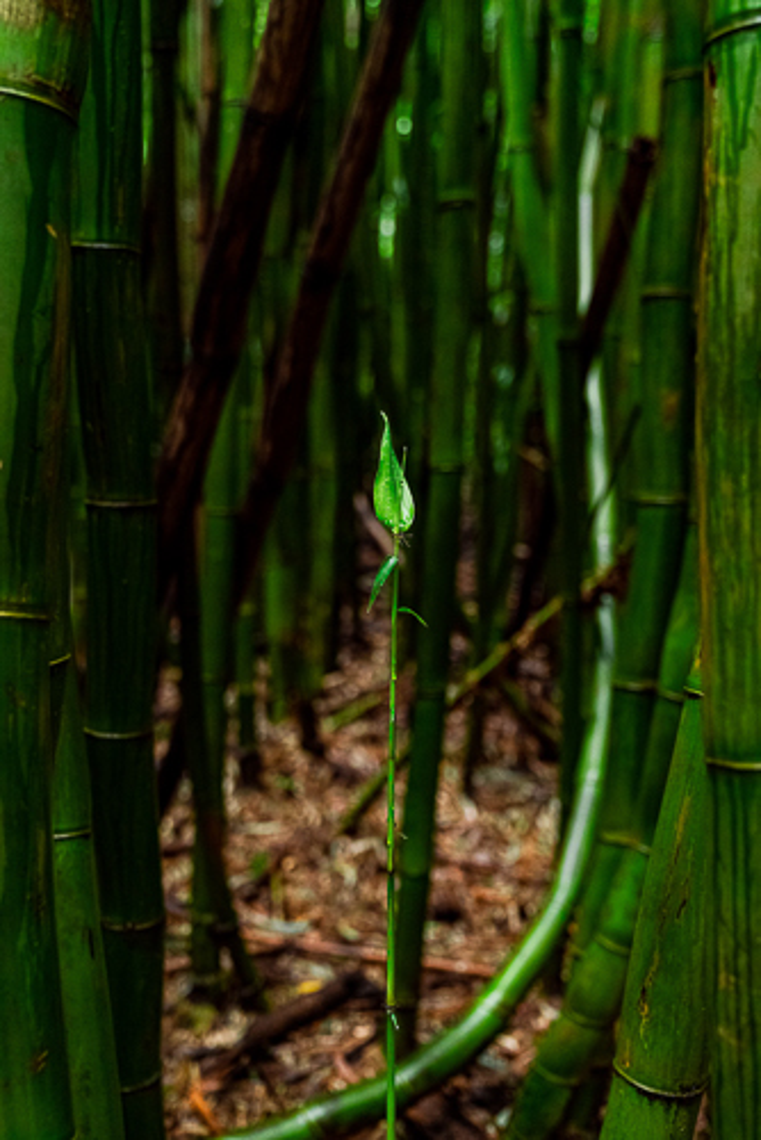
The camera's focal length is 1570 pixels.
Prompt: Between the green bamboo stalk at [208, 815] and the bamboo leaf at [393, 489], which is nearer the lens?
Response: the bamboo leaf

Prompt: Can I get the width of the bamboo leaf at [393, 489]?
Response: approximately 0.03 meters

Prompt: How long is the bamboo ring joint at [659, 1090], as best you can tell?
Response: approximately 0.08 meters

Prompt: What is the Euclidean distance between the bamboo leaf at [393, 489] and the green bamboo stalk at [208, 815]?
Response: approximately 1.45 meters

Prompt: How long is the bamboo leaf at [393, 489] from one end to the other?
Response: approximately 0.09 meters

